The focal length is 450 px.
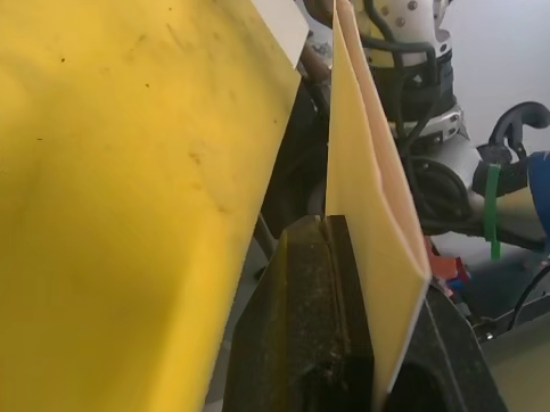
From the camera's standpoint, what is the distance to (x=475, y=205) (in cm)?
34.9

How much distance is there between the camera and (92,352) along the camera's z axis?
0.138 meters

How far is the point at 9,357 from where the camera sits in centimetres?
11.8

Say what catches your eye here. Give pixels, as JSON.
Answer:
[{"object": "matchbox", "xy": [370, 194]}]

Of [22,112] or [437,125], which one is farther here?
[437,125]

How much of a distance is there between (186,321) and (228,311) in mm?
30

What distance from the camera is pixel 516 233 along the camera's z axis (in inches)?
13.12

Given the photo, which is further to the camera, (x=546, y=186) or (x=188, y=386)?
(x=546, y=186)

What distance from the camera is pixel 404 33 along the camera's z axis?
0.317m

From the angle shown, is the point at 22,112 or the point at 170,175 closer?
the point at 22,112

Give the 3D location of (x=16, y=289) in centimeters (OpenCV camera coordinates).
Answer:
(-7.0, 2.3, 12.6)

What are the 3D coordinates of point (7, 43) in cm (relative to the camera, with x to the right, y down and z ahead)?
(-9.2, -5.6, 15.5)

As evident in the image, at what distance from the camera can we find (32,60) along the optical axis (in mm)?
162

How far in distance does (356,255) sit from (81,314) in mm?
102

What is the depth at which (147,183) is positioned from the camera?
0.190 m

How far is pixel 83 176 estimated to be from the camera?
16.1cm

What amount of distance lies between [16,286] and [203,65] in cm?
18.6

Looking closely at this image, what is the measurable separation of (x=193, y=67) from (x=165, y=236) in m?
0.121
